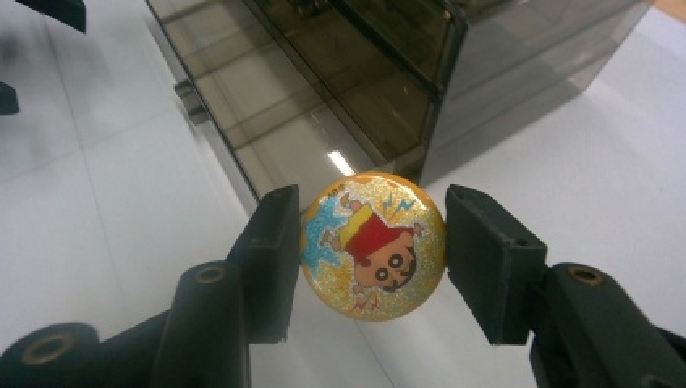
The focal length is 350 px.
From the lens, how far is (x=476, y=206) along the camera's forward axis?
80 mm

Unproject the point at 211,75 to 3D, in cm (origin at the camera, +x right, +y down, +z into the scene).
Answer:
(-9.0, -8.1, 24.1)

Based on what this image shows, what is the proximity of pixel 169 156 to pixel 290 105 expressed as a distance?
79 millimetres

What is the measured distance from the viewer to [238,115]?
22.2cm

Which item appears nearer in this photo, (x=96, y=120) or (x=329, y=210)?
(x=329, y=210)

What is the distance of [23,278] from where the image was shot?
178 millimetres

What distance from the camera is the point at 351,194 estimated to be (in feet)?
0.291

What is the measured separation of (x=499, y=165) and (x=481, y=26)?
107 mm

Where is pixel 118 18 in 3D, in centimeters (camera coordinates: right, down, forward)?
(-17.6, -13.8, 27.5)

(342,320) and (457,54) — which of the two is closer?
(457,54)

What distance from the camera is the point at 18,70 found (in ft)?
0.824

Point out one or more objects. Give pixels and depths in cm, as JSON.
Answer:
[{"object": "round glittery yellow badge", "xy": [372, 244], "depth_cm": 8.6}, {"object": "drawer", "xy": [267, 138], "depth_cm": 21.2}]

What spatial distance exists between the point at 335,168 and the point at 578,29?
0.417 feet

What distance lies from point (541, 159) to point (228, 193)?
176mm

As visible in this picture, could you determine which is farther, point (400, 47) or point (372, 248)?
point (400, 47)

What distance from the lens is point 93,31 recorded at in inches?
10.58

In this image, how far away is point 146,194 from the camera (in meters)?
0.198

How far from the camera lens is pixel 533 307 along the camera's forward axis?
68mm
